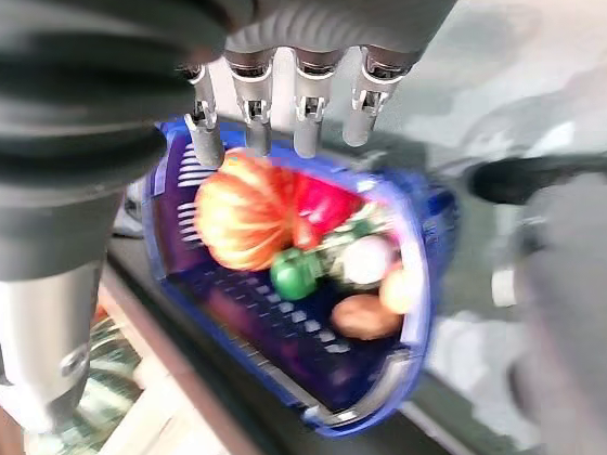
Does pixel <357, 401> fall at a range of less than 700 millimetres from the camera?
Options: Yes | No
Yes
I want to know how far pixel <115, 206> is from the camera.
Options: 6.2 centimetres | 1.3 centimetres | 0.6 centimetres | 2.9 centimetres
6.2 centimetres
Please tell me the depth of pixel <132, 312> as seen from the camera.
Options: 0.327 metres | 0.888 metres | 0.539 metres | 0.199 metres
0.539 metres
